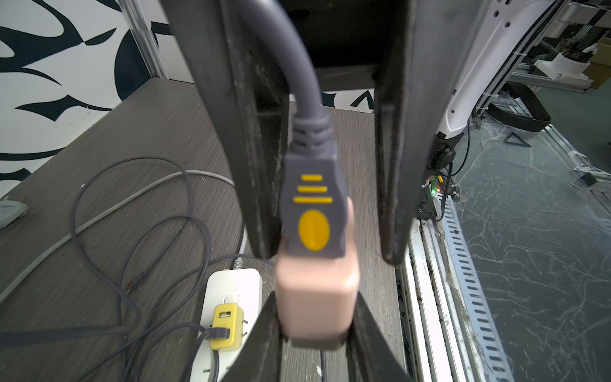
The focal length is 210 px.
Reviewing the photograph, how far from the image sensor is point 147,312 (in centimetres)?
29.6

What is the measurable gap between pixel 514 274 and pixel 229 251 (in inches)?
20.03

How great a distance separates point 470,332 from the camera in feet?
1.054

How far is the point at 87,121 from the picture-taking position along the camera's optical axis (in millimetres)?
538

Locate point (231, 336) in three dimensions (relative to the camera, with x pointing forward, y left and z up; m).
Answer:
(0.229, 0.086, -0.154)

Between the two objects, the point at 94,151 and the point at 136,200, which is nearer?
the point at 136,200

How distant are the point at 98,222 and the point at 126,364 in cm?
22.8

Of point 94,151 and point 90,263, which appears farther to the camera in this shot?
point 94,151

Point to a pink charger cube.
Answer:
(317, 297)

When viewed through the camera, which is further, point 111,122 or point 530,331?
point 111,122

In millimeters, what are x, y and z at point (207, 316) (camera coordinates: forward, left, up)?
(276, 135, -161)

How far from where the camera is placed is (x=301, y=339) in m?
0.074

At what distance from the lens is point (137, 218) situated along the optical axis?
38.0cm

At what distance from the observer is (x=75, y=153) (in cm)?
45.9

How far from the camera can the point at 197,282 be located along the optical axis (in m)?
0.326

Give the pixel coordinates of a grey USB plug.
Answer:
(314,211)

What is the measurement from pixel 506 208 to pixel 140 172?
2.626 ft

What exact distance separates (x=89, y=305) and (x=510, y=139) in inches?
40.63

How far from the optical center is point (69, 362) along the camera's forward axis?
25.7cm
